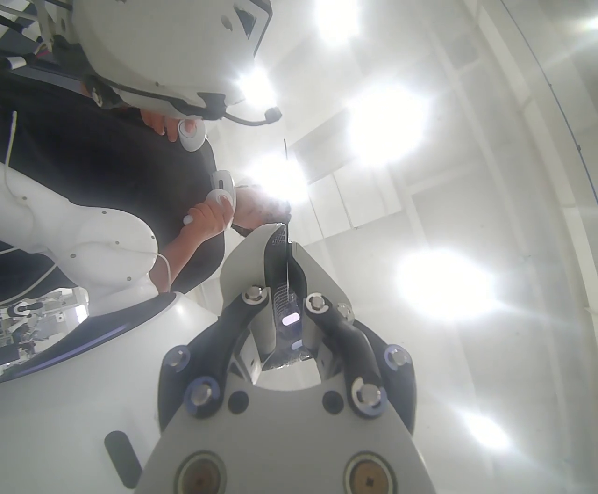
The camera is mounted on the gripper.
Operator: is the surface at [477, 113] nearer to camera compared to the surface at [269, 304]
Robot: no
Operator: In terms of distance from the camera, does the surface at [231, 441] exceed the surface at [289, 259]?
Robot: no
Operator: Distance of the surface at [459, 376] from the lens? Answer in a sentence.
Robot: The depth is 3.24 m.
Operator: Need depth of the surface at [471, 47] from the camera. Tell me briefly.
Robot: Close to 3.30 m.
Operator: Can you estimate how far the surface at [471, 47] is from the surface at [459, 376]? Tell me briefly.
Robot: Approximately 5.27 m.
